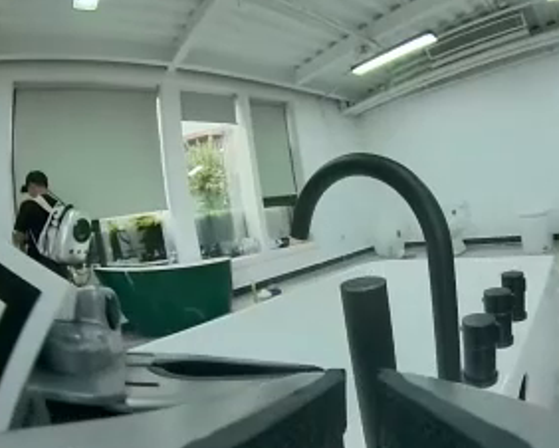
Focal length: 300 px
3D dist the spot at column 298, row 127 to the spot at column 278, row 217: 1.4m.
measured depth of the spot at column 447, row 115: 3.7m.
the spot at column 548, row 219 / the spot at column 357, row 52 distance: 2.9m.
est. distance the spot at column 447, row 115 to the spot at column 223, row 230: 3.5m.
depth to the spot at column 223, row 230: 4.0m.
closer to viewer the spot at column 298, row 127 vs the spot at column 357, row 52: The spot at column 357, row 52.
